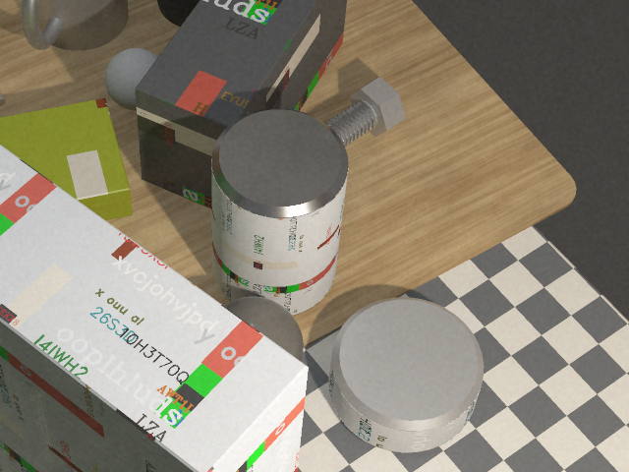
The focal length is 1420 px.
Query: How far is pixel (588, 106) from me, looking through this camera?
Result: 81.8 inches
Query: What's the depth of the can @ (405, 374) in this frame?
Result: 30.7 inches
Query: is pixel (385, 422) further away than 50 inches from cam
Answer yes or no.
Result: no
